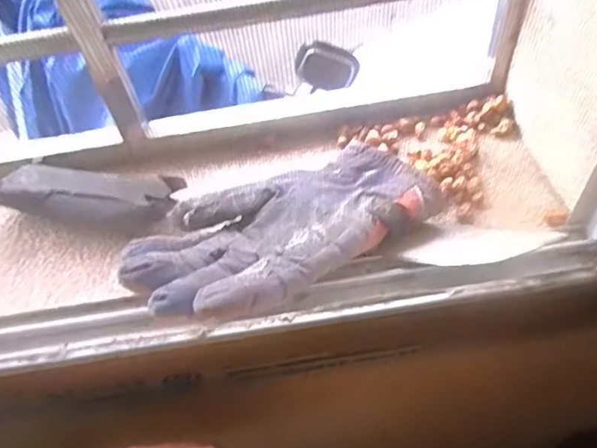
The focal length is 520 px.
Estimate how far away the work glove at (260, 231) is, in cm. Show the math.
Edges: (121, 284), (434, 182)
Physical size ≈ 26.3 cm
Size in pixels = √((434 - 121)² + (284 - 182)²) = 329 px
Distance = focal length × physical size / size in pixels = 520 × 26.3 / 329 = 41.6 cm
